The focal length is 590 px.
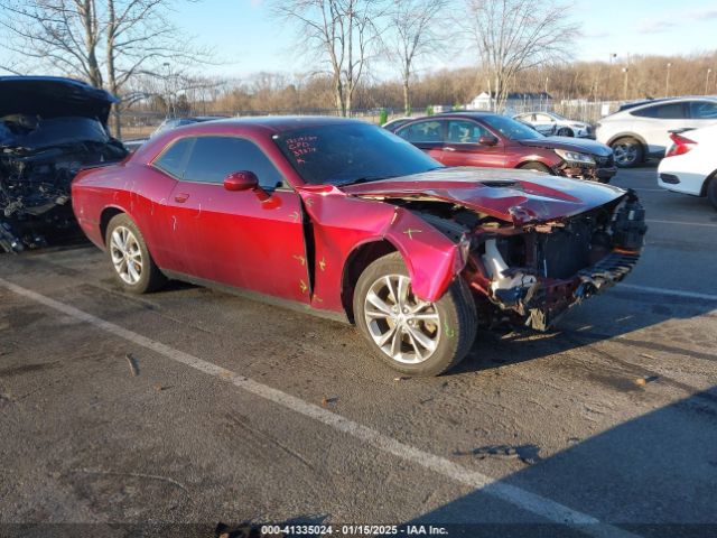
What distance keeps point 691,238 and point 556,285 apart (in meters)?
4.62

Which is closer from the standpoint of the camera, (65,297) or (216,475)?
(216,475)

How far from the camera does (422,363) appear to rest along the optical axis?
145 inches

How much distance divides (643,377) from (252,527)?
2.52 m

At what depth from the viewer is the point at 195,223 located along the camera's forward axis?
4.83 metres

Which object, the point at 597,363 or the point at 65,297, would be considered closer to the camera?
the point at 597,363

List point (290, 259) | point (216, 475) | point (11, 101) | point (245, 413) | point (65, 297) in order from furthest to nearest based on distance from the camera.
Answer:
point (11, 101) → point (65, 297) → point (290, 259) → point (245, 413) → point (216, 475)

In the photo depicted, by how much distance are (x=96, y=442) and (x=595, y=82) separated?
73050 millimetres

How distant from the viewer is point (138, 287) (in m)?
5.70

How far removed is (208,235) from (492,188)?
2.29 meters

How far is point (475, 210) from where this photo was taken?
352 centimetres

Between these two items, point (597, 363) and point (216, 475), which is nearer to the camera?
point (216, 475)

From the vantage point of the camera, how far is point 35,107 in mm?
8102

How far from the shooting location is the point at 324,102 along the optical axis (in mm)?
35656

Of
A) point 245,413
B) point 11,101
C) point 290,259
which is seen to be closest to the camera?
point 245,413

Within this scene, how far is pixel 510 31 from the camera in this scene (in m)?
28.4

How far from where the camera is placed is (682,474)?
268 cm

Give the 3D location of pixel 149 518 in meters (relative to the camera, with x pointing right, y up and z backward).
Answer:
(-0.90, -1.07, -2.55)

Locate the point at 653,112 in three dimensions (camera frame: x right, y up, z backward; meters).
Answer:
(7.30, 3.86, -14.69)

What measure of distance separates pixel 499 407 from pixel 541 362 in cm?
70

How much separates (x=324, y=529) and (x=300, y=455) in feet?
1.86

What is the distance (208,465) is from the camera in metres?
2.92

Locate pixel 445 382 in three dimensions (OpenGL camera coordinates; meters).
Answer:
(0.54, -0.70, -3.67)
